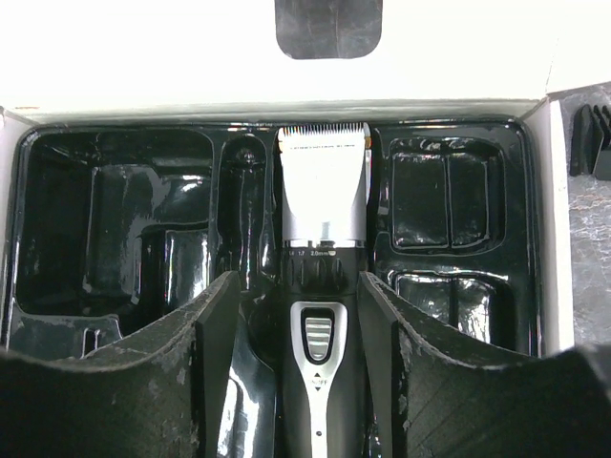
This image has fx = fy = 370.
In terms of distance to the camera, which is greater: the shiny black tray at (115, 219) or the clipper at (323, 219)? The shiny black tray
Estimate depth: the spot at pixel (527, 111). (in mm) 162 mm
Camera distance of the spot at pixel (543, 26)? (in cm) 14.7 cm
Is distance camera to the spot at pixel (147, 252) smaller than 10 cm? Nope
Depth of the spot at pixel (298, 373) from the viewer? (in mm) 171 mm
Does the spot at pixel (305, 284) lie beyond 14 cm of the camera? Yep
